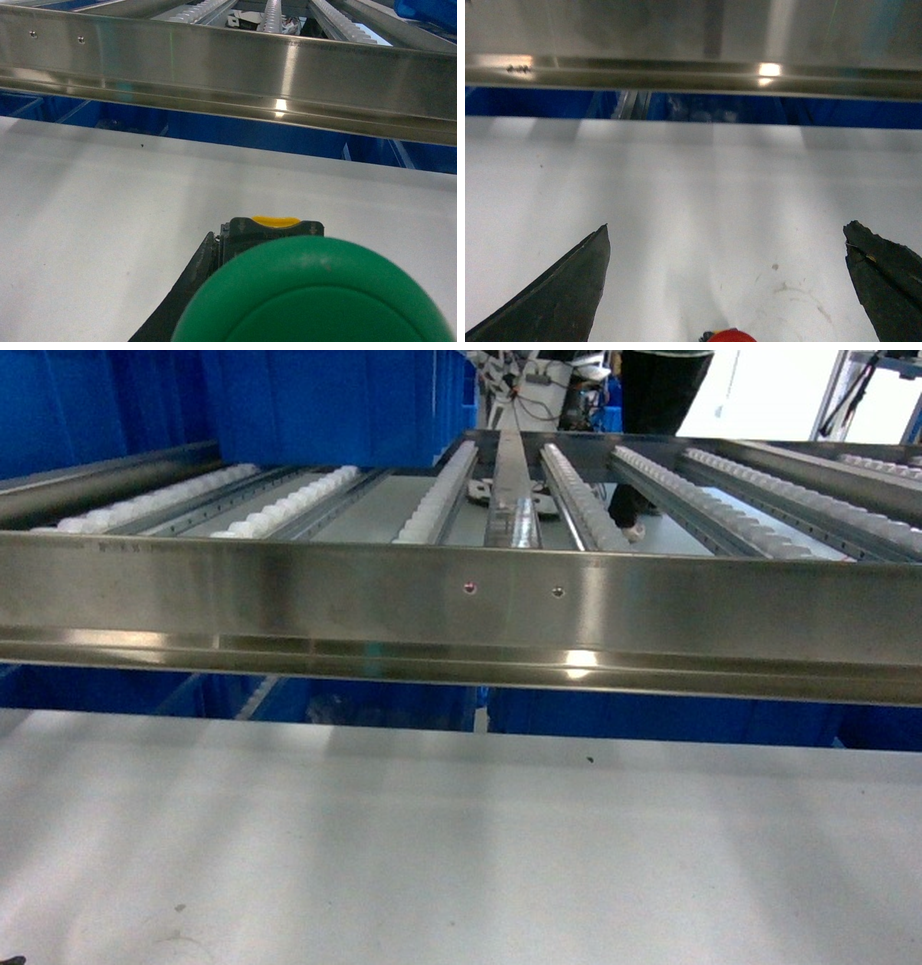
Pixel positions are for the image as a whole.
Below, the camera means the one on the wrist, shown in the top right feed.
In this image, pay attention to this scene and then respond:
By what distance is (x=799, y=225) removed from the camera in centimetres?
27.5

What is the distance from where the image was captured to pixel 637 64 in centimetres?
23.5

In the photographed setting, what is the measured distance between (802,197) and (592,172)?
0.219 metres

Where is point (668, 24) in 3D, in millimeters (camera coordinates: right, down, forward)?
(-22, -112, 209)

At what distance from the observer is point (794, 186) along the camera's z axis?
0.300m

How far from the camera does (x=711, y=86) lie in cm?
24.9

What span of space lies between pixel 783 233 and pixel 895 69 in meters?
0.171

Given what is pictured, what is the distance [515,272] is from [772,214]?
23.4cm

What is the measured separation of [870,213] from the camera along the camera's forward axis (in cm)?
28.6

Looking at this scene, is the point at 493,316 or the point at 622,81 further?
the point at 622,81

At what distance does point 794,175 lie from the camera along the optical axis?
12.12 inches

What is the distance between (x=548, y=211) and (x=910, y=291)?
0.923ft

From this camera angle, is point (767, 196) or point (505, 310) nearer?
point (505, 310)

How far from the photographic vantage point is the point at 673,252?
10.10 inches

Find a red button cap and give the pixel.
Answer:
(731,335)

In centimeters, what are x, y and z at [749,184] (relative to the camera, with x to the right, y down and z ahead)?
(5.2, 0.8, 29.9)

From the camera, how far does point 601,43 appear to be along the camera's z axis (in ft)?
0.723

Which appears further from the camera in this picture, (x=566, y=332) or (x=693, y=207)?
(x=693, y=207)
